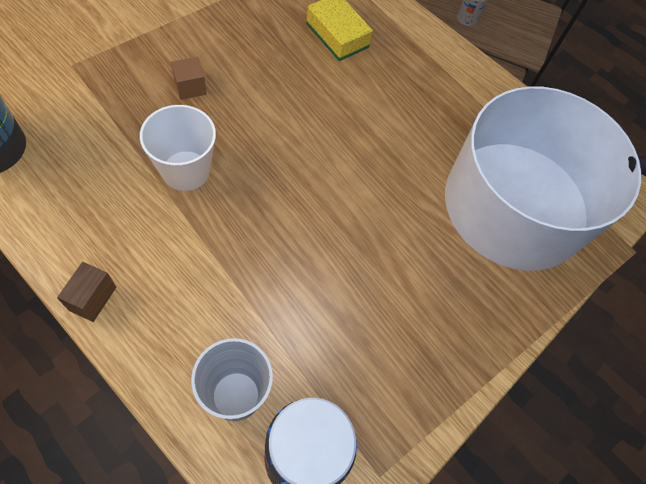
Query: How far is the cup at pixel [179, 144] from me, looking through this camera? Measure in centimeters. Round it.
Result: 72 cm
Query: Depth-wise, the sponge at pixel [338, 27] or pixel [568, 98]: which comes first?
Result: pixel [568, 98]
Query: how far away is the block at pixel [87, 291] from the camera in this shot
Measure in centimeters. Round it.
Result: 60 cm
